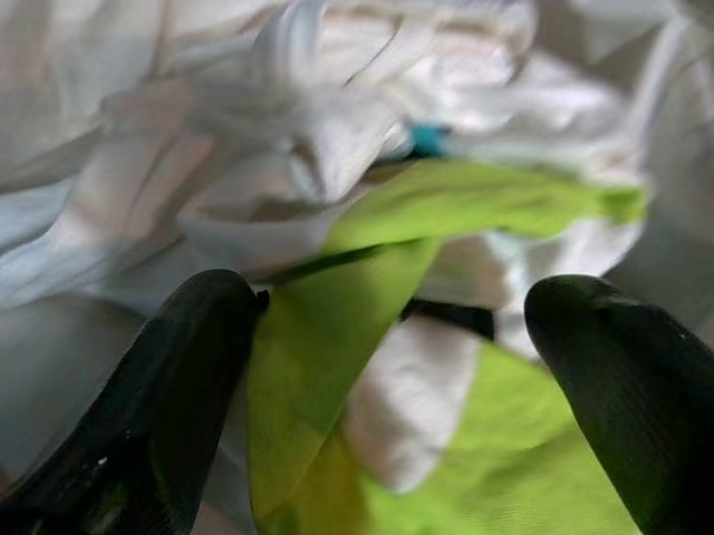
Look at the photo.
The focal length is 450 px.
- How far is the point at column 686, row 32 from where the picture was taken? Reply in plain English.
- About 23.0 centimetres from the camera.
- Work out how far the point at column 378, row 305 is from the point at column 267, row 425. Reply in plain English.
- Looks like 3.2 centimetres.
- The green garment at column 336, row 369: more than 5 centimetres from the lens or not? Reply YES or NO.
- YES
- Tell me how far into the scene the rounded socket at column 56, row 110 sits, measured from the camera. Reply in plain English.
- There isn't a rounded socket in this view.
